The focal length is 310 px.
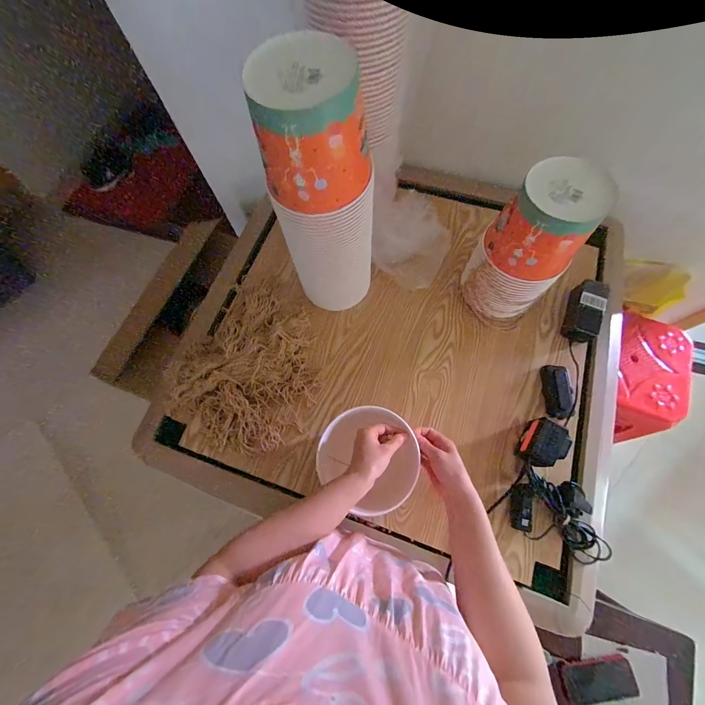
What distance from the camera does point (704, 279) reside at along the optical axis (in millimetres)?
984

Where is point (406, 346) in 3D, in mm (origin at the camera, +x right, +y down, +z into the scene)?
(119, -12, 674)

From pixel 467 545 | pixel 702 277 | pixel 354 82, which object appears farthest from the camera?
pixel 702 277

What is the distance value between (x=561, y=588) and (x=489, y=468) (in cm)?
21.1

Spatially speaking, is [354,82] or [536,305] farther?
[536,305]

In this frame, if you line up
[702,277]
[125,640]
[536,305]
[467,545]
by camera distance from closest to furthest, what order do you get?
[125,640] → [467,545] → [536,305] → [702,277]

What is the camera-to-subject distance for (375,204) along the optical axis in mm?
676

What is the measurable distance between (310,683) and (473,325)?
62.9cm

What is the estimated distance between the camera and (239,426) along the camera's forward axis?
0.602 metres

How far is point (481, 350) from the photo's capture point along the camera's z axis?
668mm

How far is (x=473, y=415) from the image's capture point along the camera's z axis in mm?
623

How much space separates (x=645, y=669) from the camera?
0.696m

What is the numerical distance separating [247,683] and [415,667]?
5.03 inches

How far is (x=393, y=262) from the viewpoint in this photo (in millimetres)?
713

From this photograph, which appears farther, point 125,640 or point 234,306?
point 234,306

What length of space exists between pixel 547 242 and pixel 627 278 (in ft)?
2.362

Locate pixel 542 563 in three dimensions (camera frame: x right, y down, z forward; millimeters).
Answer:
(327, 364, 530)

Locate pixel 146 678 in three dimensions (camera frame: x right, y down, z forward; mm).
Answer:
(-128, 202, 191)

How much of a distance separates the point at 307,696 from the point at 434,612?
5.58 inches

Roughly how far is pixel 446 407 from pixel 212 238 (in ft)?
2.053

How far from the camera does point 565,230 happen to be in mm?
477

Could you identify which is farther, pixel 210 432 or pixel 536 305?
pixel 536 305

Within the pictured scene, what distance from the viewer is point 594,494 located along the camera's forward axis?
1.849 ft
